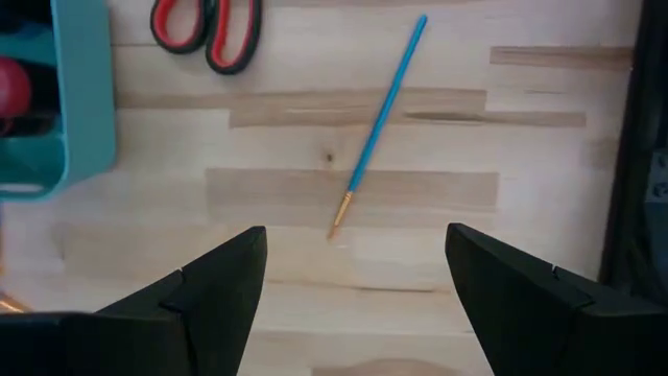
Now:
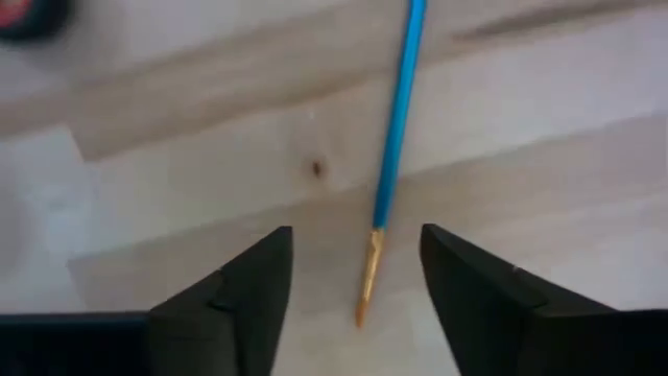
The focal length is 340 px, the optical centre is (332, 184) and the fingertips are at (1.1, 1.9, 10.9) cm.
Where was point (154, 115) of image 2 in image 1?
[265, 115]
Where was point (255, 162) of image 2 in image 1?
[302, 147]
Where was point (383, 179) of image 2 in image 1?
[358, 168]
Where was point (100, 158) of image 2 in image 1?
[236, 127]
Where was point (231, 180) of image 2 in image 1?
[289, 152]
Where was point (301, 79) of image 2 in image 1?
[332, 116]
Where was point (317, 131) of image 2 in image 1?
[334, 140]
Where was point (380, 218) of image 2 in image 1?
[351, 186]
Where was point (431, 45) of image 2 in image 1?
[393, 115]
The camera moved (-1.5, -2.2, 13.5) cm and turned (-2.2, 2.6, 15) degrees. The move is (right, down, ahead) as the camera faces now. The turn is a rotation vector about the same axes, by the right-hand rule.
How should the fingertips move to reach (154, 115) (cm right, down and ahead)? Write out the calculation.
Same point in image 1: (265, 115)
Lens distortion: small
With the camera's turn undone = (265, 115) rotated by (2.2, -2.6, -15) degrees = (231, 123)
Disparity in x = 231 - 154 = 77 px
Pixels from centre = 231 - 332 = -101 px
Depth = (focal length × move right - pixels from centre × move ahead) / disparity = (340 × (-1.5) - (-101) × 13.5) / 77 = (-510 - (-1363.5)) / 77 = 853.5 / 77 = 11.1 cm
Right of the camera = (x - centre x) × depth / focal length = (154 - 332) × 11.1 / 340 = -5.8 cm
Down from the camera = (y - centre y) × depth / focal length = (115 - 184) × 11.1 / 340 = -2.3 cm
From the fingertips = (right, down, depth) - fingertips = (-5.8, -2.3, 11.1) - (1.1, 1.9, 10.9) = (-6.9, -4.2, 0.2) cm
Between the fingers? no
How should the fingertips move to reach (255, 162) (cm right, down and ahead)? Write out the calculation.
Same point in image 1: (302, 147)
Lens distortion: small
With the camera's turn undone = (302, 147) rotated by (2.2, -2.6, -15) degrees = (276, 145)
Disparity in x = 276 - 255 = 21 px
Pixels from centre = 276 - 332 = -56 px
Depth = (focal length × move right - pixels from centre × move ahead) / disparity = (340 × (-1.5) - (-56) × 13.5) / 21 = (-510 - (-756)) / 21 = 246 / 21 = 11.7 cm
Right of the camera = (x - centre x) × depth / focal length = (255 - 332) × 11.7 / 340 = -2.6 cm
Down from the camera = (y - centre y) × depth / focal length = (162 - 184) × 11.7 / 340 = -0.8 cm
From the fingertips = (right, down, depth) - fingertips = (-2.6, -0.8, 11.7) - (1.1, 1.9, 10.9) = (-3.7, -2.7, 0.8) cm
Between the fingers? no
